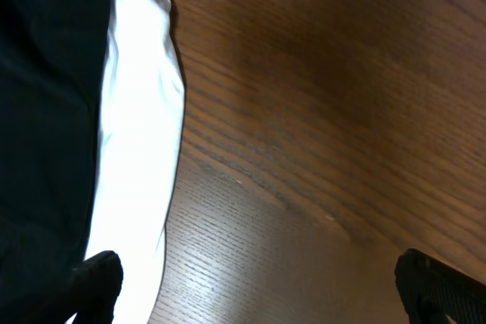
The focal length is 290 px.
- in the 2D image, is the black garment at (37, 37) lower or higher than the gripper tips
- Higher.
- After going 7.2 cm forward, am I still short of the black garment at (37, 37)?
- Yes.
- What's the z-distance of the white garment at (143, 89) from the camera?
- 21.9 cm.
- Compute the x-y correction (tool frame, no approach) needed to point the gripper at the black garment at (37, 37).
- Left 15.6 cm and up 6.2 cm.
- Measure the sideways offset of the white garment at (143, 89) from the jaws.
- Left 8.7 cm.
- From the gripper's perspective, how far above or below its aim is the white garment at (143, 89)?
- Up 2.5 cm.
